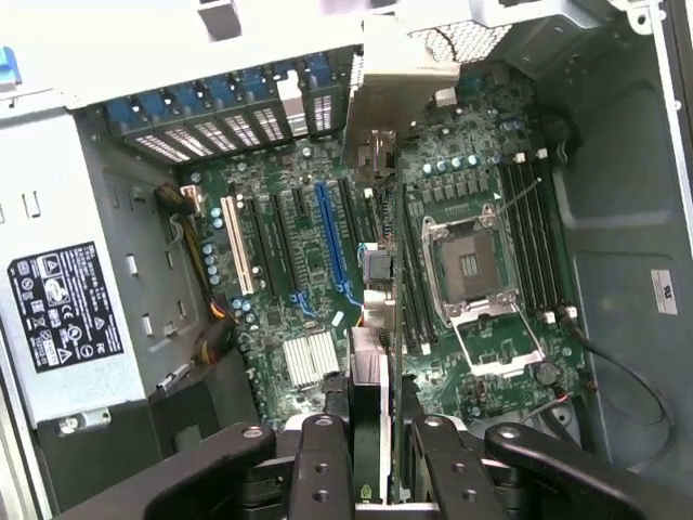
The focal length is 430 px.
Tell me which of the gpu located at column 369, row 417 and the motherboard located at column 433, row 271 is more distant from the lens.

motherboard

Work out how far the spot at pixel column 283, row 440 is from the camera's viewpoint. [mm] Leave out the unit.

107

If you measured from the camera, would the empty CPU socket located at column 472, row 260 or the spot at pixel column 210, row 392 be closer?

spot at pixel column 210, row 392

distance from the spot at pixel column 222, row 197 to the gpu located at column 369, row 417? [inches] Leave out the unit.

11.7

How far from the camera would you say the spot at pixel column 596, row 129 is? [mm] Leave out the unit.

319

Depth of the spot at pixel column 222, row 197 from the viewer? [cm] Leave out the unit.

37.6

